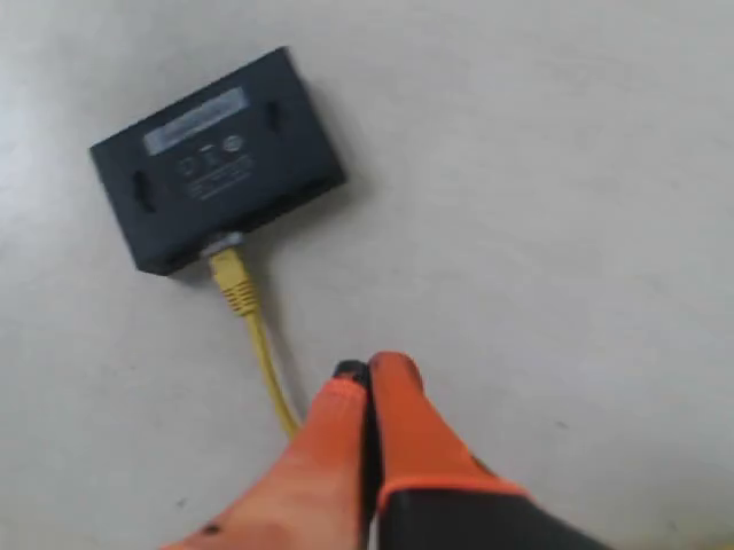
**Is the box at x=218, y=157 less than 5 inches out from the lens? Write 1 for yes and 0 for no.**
0

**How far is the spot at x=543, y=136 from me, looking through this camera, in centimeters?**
The camera is 22.9 centimeters from the spot at x=543, y=136.

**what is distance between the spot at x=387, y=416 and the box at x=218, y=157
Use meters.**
0.144 meters or so.

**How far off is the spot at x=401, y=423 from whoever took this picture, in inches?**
It's about 3.5 inches away.

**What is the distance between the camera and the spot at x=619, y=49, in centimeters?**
The depth is 23.1 centimeters.

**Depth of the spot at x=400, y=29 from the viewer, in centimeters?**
Maybe 24.1 centimeters.

